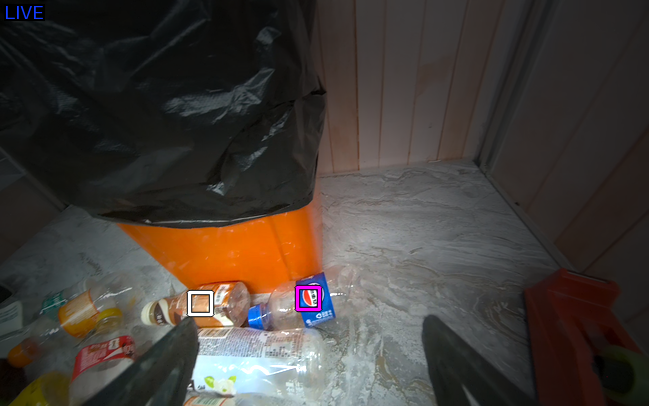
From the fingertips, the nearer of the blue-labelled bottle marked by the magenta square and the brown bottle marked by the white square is the blue-labelled bottle.
